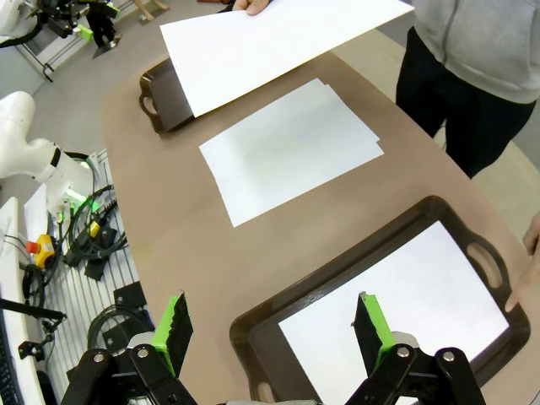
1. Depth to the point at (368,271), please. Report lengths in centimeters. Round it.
The point at (368,271) appears at a camera distance of 44 centimeters.
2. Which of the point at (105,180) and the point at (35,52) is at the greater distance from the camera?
Of the point at (105,180) and the point at (35,52), the one with the larger depth is the point at (35,52).
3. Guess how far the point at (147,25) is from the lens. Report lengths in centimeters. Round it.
Measured from the camera, the point at (147,25) is 277 centimeters away.
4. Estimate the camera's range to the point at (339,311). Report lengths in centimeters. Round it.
The estimated depth of the point at (339,311) from the camera is 42 centimeters.
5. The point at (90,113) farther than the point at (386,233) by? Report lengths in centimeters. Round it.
The additional distance from the camera to the point at (90,113), beyond the point at (386,233), is 183 centimeters.
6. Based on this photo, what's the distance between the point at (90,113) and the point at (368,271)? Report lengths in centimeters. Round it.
The 3D distance between the point at (90,113) and the point at (368,271) comes to 272 centimeters.
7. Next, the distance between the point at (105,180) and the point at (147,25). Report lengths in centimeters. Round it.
Measured point to point, the point at (105,180) and the point at (147,25) are 291 centimeters apart.
